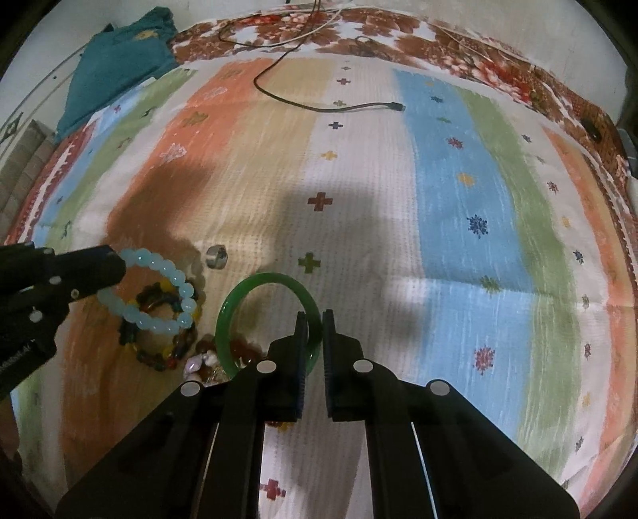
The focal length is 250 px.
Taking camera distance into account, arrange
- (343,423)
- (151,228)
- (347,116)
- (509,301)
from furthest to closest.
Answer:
(347,116), (151,228), (509,301), (343,423)

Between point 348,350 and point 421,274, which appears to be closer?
point 348,350

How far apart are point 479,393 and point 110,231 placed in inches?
14.68

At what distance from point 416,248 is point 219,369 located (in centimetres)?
17.0

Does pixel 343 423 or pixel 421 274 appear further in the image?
pixel 421 274

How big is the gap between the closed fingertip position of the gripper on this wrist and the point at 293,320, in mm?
38

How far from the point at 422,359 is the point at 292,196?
162 millimetres

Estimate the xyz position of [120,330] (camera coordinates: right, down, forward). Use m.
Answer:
(-0.169, 0.059, 0.152)

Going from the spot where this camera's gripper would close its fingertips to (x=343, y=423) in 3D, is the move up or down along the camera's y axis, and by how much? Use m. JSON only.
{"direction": "down", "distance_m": 0.068}

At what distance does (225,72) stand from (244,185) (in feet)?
1.01

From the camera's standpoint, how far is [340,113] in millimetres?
254

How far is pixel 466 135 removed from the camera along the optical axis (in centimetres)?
24.5

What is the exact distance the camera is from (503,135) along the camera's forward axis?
25.8cm

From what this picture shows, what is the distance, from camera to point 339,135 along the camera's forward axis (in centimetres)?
23.6

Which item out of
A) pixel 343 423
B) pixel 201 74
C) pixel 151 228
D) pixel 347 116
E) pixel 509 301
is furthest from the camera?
pixel 201 74

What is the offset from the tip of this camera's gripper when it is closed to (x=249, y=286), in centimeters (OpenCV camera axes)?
(-4.2, -2.1, 1.2)

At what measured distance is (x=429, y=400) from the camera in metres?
0.06

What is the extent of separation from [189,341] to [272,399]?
0.12 meters

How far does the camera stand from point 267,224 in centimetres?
19.3

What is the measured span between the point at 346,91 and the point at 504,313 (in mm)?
323

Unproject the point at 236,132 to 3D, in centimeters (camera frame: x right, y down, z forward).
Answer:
(-9.5, -14.9, 24.5)

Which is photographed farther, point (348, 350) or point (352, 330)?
point (352, 330)

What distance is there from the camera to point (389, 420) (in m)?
0.06

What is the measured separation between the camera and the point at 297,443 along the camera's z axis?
128 millimetres

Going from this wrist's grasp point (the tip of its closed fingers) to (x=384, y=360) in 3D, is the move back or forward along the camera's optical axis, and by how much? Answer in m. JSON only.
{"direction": "forward", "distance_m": 0.019}

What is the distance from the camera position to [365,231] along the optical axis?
0.19 metres

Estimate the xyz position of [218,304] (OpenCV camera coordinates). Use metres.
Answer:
(-0.074, 0.031, 0.169)
